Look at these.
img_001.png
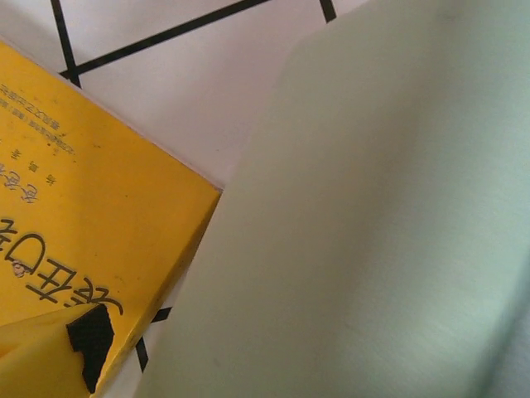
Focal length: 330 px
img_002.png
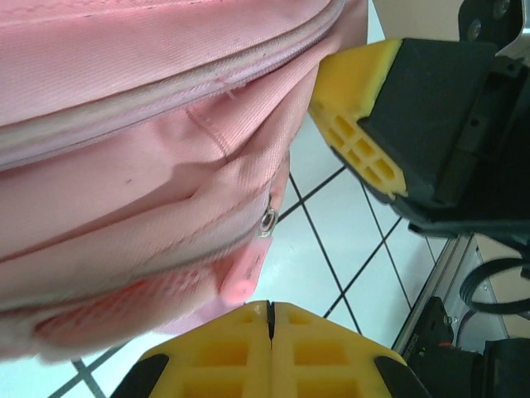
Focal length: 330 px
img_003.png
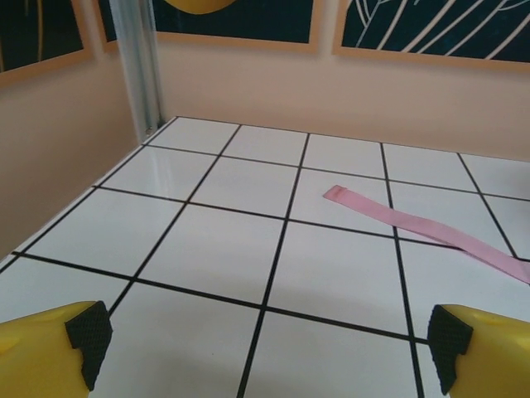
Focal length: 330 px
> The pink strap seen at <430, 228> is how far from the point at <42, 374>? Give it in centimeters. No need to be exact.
It comes to 31 centimetres.
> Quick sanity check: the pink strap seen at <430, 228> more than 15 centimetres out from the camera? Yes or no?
yes
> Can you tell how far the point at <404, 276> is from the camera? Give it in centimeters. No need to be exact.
That's 26 centimetres.
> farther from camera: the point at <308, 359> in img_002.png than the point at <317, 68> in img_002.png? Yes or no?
no
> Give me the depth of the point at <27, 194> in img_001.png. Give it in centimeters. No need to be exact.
Approximately 12 centimetres.
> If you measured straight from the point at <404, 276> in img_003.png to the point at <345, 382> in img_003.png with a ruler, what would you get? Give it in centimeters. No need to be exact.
I'd say 10 centimetres.
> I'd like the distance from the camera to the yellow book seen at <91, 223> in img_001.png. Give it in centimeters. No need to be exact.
11 centimetres from the camera.
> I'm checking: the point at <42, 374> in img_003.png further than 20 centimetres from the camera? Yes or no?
no
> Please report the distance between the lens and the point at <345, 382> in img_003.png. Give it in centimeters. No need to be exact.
Around 19 centimetres.
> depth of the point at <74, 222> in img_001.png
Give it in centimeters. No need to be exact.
Approximately 11 centimetres.
